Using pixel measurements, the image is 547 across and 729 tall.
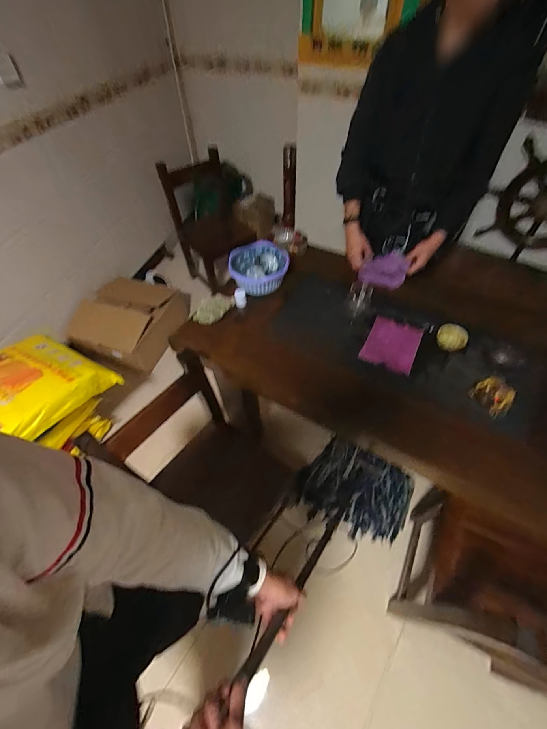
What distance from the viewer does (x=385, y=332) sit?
3.370 feet

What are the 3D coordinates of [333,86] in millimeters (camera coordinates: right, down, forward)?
(284, -1319, 1449)

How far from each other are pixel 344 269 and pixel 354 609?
1306mm

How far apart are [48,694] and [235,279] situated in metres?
1.003

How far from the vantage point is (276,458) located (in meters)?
1.065

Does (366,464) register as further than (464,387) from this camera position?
Yes

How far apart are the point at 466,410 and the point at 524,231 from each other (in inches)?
47.94

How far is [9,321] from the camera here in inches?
56.29

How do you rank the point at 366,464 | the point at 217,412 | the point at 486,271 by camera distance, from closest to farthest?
1. the point at 217,412
2. the point at 366,464
3. the point at 486,271

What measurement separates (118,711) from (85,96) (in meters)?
2.096

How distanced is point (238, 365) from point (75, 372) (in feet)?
2.257

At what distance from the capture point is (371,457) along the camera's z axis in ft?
4.387

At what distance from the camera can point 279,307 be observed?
3.616ft

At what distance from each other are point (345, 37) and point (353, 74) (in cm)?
12.9

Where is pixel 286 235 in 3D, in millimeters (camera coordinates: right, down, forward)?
(57, -558, 1322)

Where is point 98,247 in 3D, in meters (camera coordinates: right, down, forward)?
(-0.963, -0.646, 1.681)

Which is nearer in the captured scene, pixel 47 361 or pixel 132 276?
pixel 47 361

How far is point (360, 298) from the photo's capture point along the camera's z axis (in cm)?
106.2

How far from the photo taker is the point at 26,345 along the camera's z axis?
132.0 centimetres

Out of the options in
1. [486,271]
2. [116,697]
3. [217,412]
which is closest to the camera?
[116,697]

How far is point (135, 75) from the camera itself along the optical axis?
5.234ft

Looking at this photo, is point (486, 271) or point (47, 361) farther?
point (486, 271)

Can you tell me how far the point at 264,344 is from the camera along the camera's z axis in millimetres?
1005
